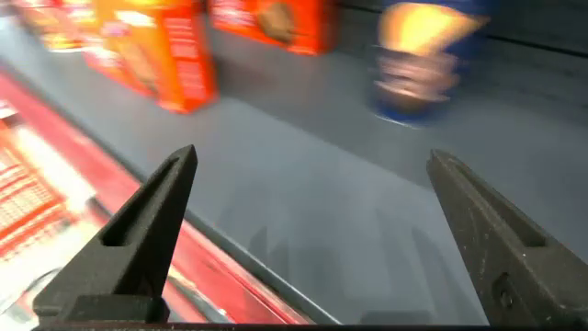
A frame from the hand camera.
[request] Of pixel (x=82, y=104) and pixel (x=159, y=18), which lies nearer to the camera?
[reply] pixel (x=159, y=18)
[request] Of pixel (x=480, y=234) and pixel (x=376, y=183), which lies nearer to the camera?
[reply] pixel (x=480, y=234)
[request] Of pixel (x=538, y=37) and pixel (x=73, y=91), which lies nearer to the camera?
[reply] pixel (x=538, y=37)
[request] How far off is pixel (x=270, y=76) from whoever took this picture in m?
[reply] 0.366 m
